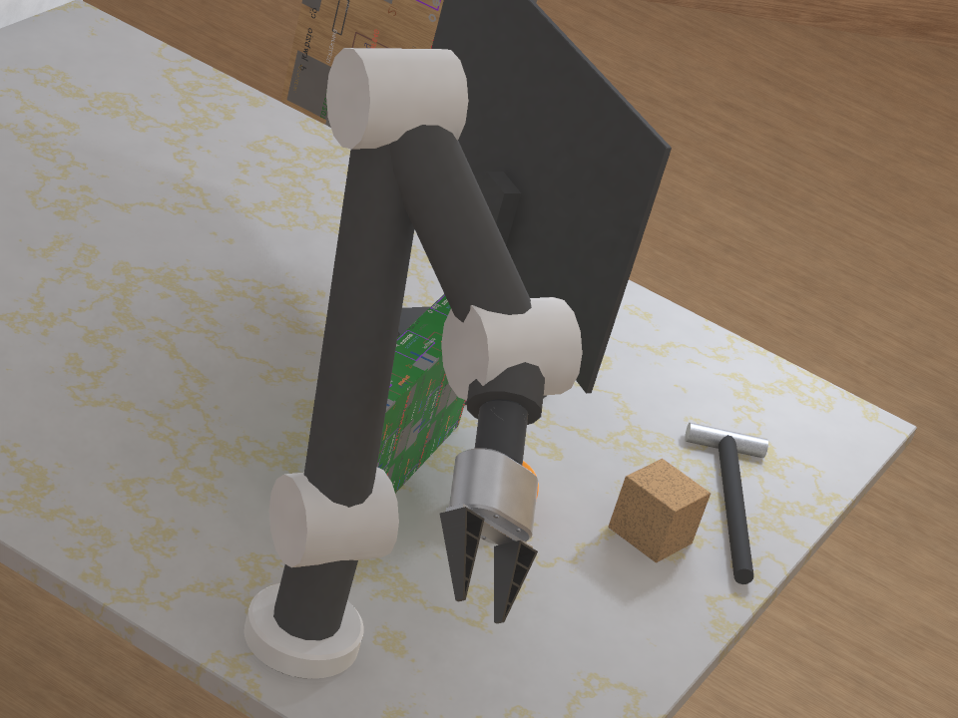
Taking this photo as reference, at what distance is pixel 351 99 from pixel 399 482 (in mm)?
711

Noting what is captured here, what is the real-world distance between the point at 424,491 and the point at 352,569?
1.248 ft

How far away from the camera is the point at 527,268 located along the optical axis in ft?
9.542

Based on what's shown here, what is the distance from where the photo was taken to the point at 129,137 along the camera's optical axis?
11.018 feet

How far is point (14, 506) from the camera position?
101.57 inches

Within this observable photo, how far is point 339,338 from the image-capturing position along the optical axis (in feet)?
7.520

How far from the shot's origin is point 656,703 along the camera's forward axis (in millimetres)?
2564

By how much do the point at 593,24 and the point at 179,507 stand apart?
3.554m

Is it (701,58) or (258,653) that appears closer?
(258,653)

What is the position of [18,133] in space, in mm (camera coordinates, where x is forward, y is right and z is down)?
(3289, -677, -332)

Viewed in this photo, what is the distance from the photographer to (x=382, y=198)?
2224mm

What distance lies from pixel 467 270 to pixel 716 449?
2.987ft

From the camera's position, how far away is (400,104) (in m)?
2.170

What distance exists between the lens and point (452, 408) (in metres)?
2.862

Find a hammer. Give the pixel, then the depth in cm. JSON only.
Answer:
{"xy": [732, 487], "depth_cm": 292.5}

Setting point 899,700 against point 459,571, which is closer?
point 459,571

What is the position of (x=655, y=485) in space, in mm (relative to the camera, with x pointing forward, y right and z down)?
(2780, 219, 157)

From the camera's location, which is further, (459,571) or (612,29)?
(612,29)
